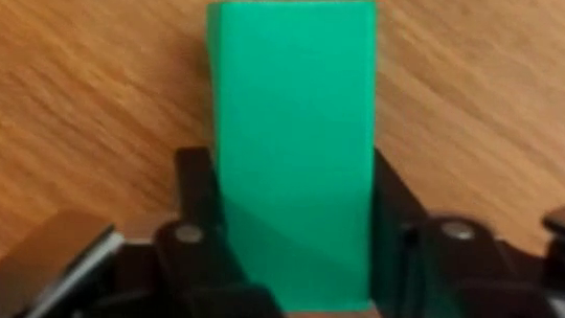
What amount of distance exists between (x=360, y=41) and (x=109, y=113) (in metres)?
0.081

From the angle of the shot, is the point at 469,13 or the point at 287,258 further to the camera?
the point at 469,13

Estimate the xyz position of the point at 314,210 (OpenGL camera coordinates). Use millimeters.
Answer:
(6, -10, -156)

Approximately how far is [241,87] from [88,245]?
0.151ft

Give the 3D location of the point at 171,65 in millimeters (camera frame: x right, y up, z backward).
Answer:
(-30, 25, -204)

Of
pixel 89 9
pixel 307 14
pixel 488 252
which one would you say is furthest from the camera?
pixel 89 9

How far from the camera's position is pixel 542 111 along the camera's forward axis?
21.6 cm

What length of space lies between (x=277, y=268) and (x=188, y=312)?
0.184 feet

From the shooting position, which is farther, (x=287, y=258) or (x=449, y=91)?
(x=449, y=91)

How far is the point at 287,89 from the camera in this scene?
0.151 meters

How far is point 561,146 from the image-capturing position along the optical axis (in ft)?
0.712

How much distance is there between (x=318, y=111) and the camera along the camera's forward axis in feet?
0.501

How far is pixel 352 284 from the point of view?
15.9 centimetres

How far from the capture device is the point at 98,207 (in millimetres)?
207

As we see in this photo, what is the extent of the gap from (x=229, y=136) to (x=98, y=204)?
0.232 ft

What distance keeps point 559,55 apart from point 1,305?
0.164 m

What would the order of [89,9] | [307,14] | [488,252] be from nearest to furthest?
[488,252], [307,14], [89,9]

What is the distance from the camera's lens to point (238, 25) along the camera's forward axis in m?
0.147

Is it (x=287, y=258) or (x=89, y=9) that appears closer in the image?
(x=287, y=258)

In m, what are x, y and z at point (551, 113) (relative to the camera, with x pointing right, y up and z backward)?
(0.070, 0.012, -0.216)

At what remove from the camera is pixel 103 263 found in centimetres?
12.0

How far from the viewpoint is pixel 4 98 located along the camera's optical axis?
0.655ft
